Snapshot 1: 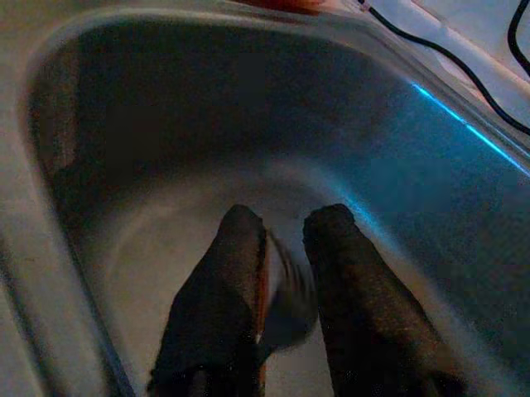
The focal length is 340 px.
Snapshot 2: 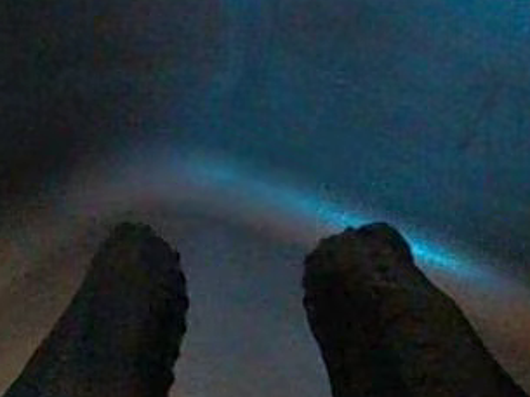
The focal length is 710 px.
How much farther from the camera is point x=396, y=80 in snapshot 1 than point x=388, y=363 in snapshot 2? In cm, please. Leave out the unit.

26.6

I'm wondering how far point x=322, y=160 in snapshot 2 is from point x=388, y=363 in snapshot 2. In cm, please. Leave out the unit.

33.2

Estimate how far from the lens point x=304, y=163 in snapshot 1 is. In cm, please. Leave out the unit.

40.9

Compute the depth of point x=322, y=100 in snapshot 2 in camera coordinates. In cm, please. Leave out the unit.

38.7

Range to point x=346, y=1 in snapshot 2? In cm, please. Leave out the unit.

35.9

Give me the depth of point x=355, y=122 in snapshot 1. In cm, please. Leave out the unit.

37.0

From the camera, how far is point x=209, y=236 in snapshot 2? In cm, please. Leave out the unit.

40.9

